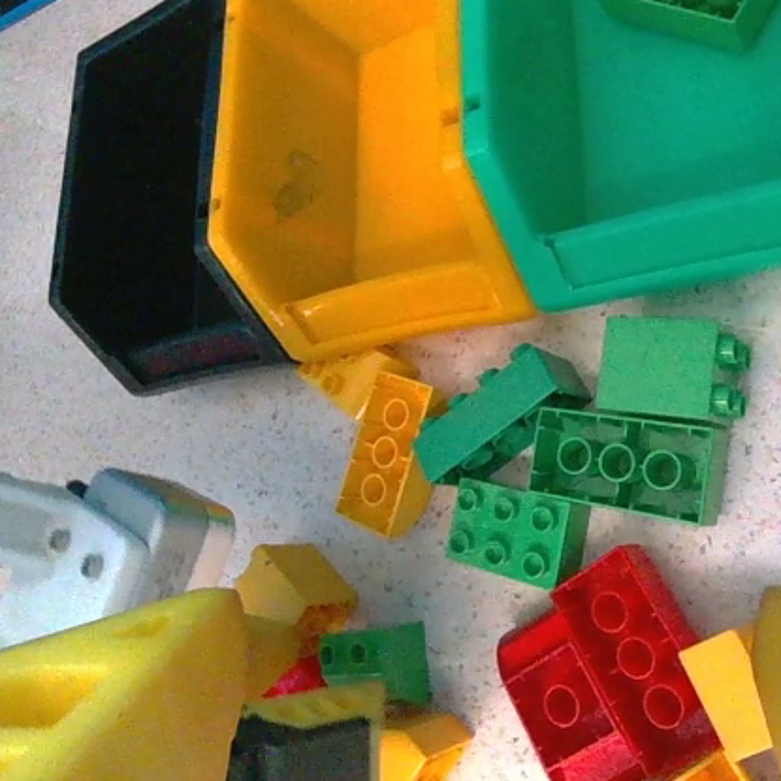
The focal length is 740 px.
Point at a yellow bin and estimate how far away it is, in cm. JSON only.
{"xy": [354, 230], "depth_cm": 35.9}
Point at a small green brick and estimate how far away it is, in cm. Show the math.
Pixel: (516, 533)
Edges: (453, 521), (581, 550)
Span in pixels = √((581 − 453)² + (550 − 521)²) = 131 px
Actual span ≈ 5.0 cm
Distance = focal length × actual span / span in pixels = 740 × 5.0 / 131 = 28.2 cm
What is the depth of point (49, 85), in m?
0.578
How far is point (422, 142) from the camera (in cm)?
35.0
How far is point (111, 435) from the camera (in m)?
0.443
